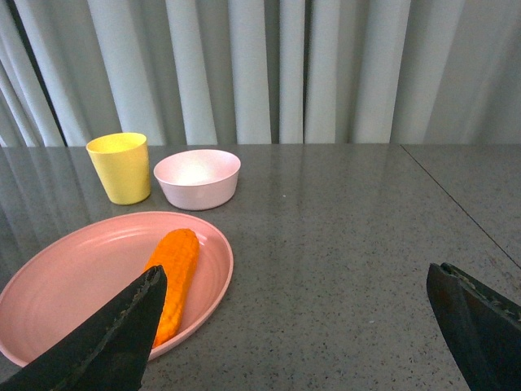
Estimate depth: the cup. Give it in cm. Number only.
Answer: 41.5
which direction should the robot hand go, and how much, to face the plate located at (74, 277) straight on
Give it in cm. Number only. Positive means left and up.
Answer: (+19.5, -15.9)
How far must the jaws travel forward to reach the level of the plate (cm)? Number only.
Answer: 16.3
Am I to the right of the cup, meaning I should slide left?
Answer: Yes
